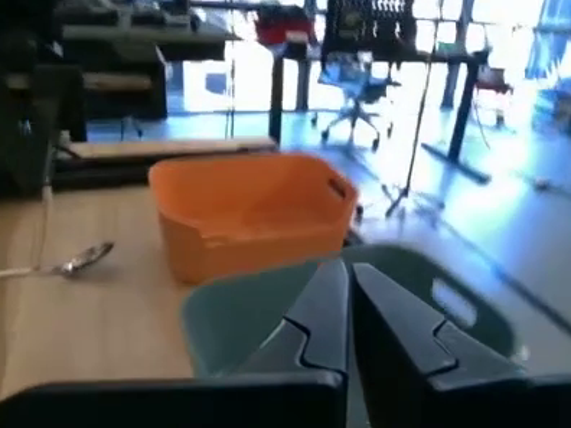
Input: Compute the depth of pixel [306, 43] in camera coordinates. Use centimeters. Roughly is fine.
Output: 226
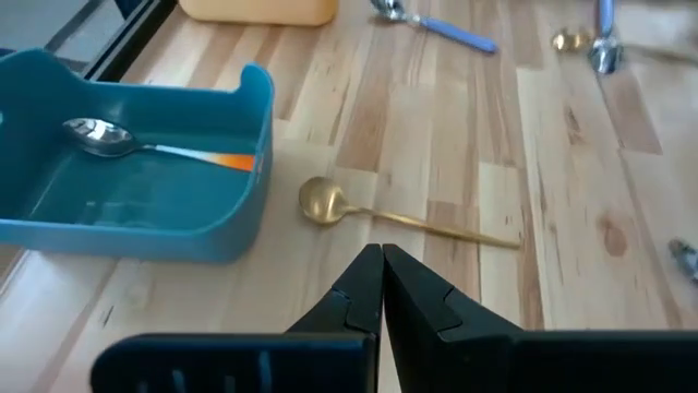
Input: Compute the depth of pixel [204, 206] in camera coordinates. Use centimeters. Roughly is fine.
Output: 28
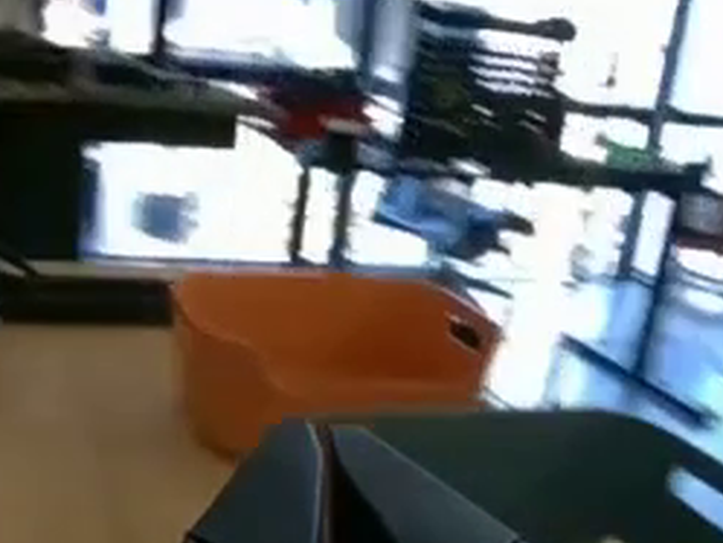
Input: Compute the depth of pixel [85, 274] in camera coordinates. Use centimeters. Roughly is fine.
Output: 86
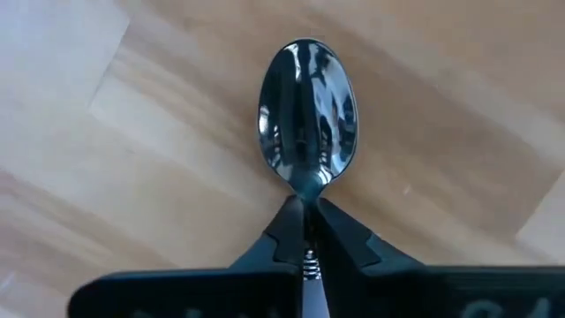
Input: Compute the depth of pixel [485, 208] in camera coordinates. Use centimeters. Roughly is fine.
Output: 11
